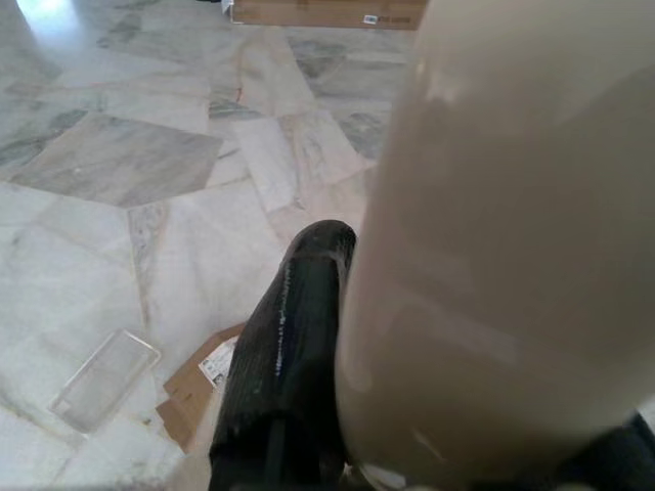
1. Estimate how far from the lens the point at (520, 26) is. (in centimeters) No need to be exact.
Around 6 cm.
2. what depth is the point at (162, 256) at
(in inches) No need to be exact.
The camera is 35 in from the point at (162, 256).
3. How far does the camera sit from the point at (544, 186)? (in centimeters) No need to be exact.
6 cm.
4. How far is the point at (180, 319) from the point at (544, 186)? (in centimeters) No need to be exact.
Just about 83 cm.
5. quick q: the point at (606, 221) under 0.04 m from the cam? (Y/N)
N
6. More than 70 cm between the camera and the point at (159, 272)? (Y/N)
Y
